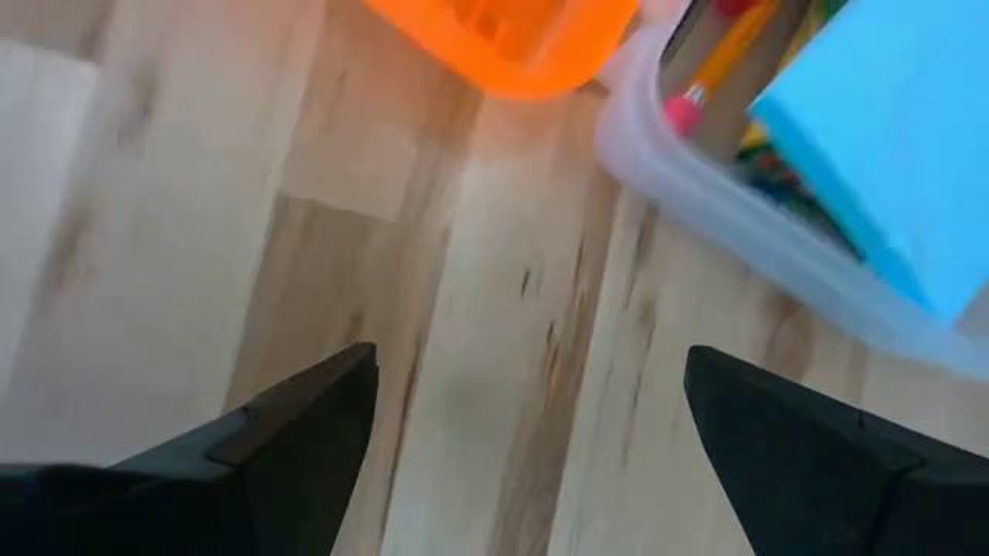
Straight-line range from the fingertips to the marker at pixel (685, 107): 0.088 m.
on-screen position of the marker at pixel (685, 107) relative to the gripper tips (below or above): Above.
